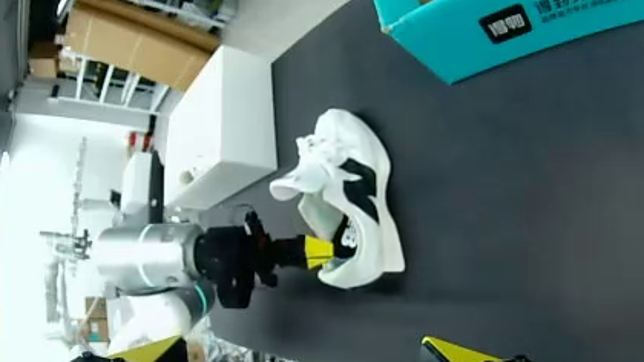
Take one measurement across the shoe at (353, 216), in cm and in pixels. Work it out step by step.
Actual size ≈ 23.0 cm
Opposite edges: (308, 137), (385, 271)
Size in the image = √((385 − 308)² + (271 − 137)²) = 155 px
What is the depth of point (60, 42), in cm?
274.4
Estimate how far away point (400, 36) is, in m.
0.302
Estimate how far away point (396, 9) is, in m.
0.327
